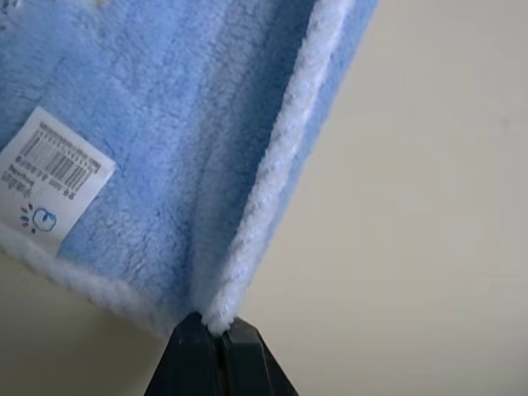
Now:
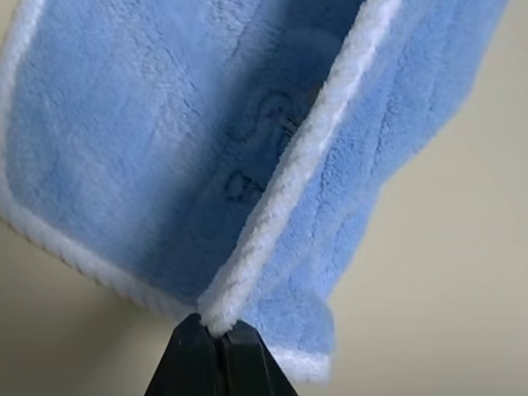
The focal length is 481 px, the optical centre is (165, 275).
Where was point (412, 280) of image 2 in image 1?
[371, 96]
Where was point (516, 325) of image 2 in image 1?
[504, 144]
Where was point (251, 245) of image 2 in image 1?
moved
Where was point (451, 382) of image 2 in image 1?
[427, 223]
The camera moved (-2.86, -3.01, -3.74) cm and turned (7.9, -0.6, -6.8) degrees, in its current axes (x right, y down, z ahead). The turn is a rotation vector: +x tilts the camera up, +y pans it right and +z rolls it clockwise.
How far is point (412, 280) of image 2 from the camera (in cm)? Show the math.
In image 1: (371, 96)
Lens distortion: small
With the camera's turn undone = (371, 96) rotated by (-7.9, 0.6, 6.8) degrees = (385, 192)
Parallax in y = 192 − 280 = -88 px
Pixels from centre = 192 − 275 = -83 px
Depth = (focal length × move down − pixels from centre × move ahead) / parallax = (481 × (-3.01) − (-83) × (-3.74)) / (-88) = (-1447.81 − 310.42) / (-88) = -1758.23 / (-88) = 20.0 cm
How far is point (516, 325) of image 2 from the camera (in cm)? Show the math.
In image 1: (504, 144)
Lens distortion: small
With the camera's turn undone = (504, 144) rotated by (-7.9, 0.6, 6.8) degrees = (513, 253)
Parallax in y = 253 − 325 = -72 px
Pixels from centre = 253 − 275 = -22 px
Depth = (focal length × move down − pixels from centre × move ahead) / parallax = (481 × (-3.01) − (-22) × (-3.74)) / (-72) = (-1447.81 − 82.28) / (-72) = -1530.09 / (-72) = 21.3 cm
